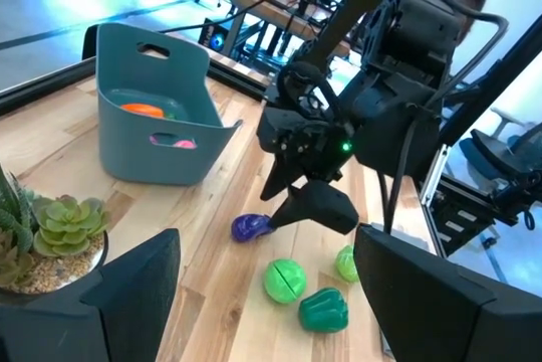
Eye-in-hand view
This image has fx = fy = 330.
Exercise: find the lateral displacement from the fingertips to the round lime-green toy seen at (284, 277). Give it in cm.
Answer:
right: 4.5
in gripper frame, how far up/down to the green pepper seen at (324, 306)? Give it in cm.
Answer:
down: 19.9
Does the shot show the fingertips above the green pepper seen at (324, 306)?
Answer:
yes
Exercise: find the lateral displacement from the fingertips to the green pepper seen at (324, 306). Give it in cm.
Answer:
right: 9.0
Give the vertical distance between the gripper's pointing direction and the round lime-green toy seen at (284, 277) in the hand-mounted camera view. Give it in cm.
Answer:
down: 16.9
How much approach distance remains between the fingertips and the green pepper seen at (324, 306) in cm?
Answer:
20.1
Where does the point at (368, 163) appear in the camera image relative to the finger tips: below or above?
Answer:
above
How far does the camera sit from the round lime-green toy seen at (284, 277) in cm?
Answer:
36.9
